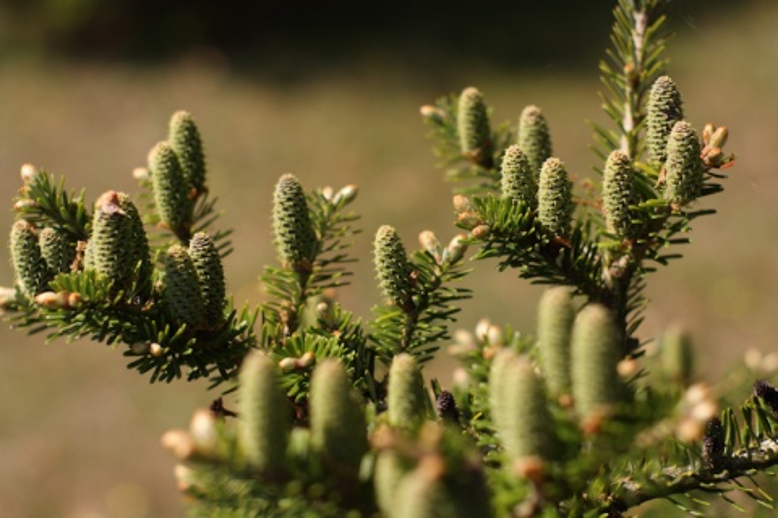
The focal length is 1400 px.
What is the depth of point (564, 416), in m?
0.520
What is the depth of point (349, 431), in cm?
52.1
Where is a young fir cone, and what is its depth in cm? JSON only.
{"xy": [263, 415], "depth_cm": 50.5}
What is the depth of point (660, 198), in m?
0.658
